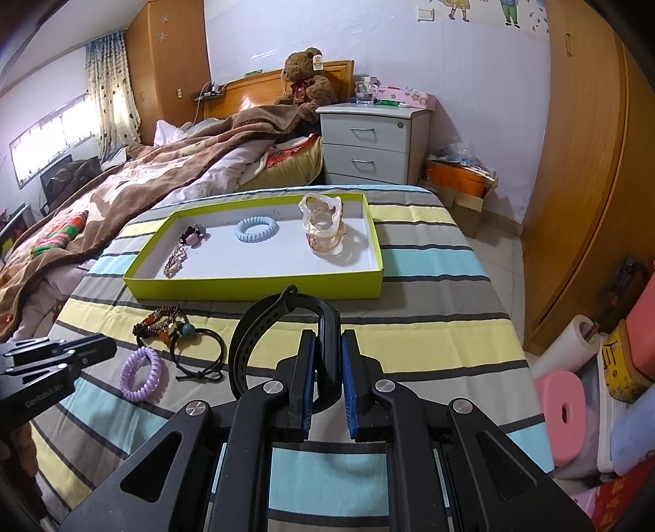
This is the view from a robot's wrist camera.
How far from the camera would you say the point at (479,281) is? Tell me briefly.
Roughly 22.9 cm.
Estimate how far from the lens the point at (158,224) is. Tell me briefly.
Somewhere near 37.4 cm.
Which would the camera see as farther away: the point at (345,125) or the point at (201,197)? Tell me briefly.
It would be the point at (345,125).
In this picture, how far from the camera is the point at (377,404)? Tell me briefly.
7.1 cm from the camera.
